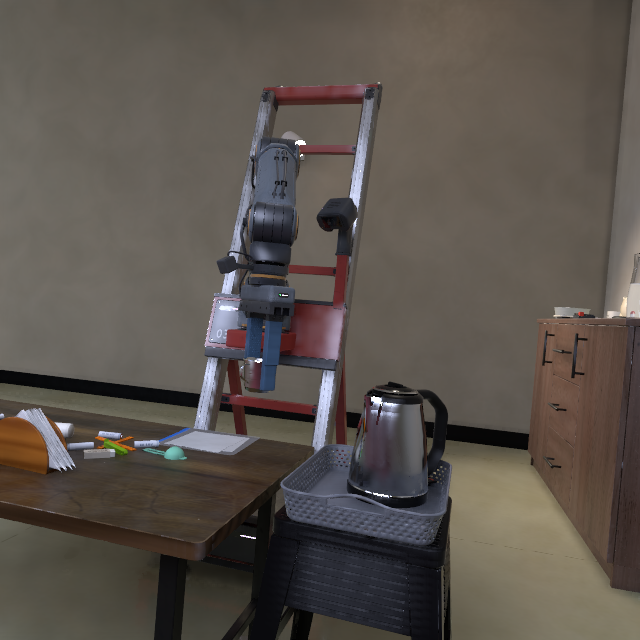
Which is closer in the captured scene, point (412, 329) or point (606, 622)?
point (606, 622)

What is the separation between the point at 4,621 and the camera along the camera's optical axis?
1.190m

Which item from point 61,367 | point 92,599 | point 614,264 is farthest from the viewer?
point 61,367

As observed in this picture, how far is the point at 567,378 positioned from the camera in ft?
7.262

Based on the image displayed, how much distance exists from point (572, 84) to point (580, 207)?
74.5 cm

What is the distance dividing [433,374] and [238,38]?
2.630 metres

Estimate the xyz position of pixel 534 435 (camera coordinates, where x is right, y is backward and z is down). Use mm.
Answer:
(1118, -2782, 602)

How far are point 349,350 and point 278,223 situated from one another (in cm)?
264.5

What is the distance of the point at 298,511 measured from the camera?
34.42 inches

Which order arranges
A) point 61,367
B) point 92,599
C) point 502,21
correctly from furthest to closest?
point 61,367, point 502,21, point 92,599

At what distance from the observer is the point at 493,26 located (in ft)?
10.868

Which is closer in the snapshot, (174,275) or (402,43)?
(402,43)

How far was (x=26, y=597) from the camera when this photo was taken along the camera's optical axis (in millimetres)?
1289

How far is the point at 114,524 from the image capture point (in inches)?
28.68

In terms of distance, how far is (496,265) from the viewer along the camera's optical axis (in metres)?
3.310

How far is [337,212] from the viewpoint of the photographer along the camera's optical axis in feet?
4.999

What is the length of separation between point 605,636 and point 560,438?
1009mm

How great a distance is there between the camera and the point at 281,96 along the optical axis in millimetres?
1935

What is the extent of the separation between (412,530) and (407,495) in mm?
151

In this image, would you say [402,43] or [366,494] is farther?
[402,43]

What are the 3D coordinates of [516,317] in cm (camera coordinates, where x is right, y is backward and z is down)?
(121.0, -328.5, -1.5)

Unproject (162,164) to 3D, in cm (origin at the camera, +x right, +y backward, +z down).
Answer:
(-111.8, -378.6, -110.4)

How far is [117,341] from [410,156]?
7.922 ft
